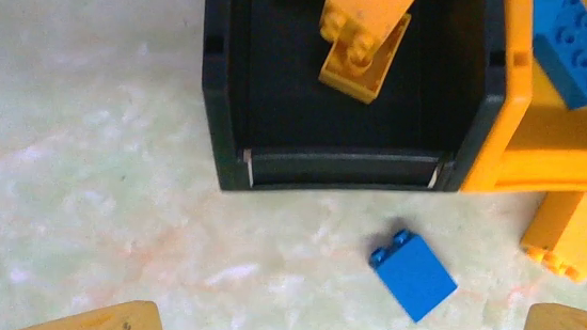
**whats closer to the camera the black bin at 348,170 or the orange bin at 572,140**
The black bin.

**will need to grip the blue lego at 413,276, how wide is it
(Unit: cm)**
4.2 cm.

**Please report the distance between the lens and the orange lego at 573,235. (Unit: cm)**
22.5 cm.

